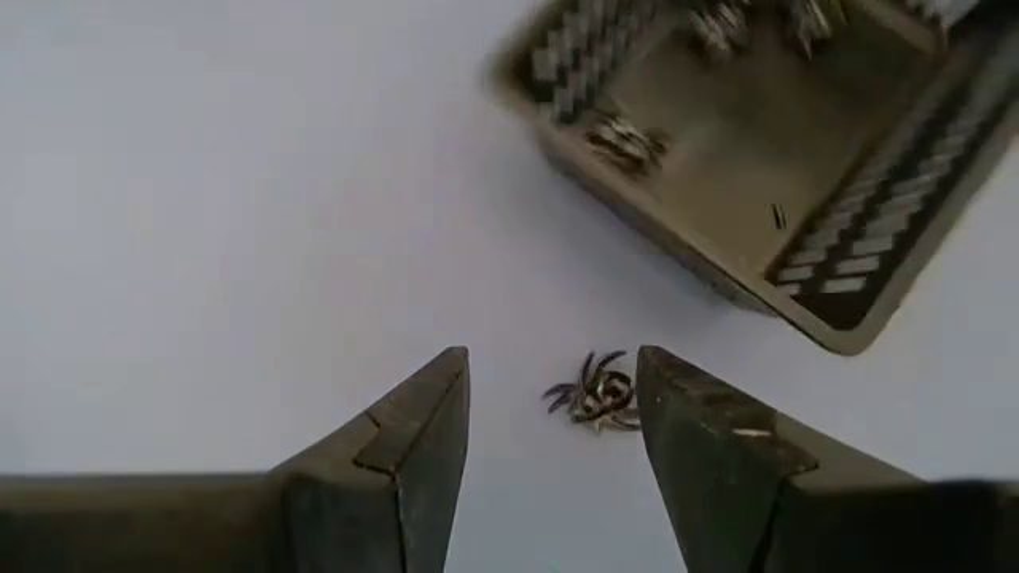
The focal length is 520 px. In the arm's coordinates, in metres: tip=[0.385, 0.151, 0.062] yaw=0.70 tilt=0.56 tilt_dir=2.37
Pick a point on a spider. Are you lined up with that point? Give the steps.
Spider: at (599, 395)
Spot straight below the gripper: (551, 379)
Offset right in the picture: about 0.015 m
Offset up in the picture: about -0.005 m
Picture right, in the arm's axes = (cos(yaw), sin(yaw)) = (cos(0.70), sin(0.70)) = (0.765, 0.644)
Picture up, in the arm's axes = (-sin(yaw), cos(yaw)) = (-0.644, 0.765)
Move = offset right * picture right + offset up * picture up = 0.015 * (0.765, 0.644) + (-0.005) * (-0.644, 0.765) = (0.015, 0.006) m
Goal = tip + move = (0.385, 0.151) + (0.015, 0.006) = (0.400, 0.157) m
Distance to move = sqrt(0.015^2 + 0.006^2) = 0.016 m
Lined up (within 0.02 m)? 0.016 < 0.02, so yes
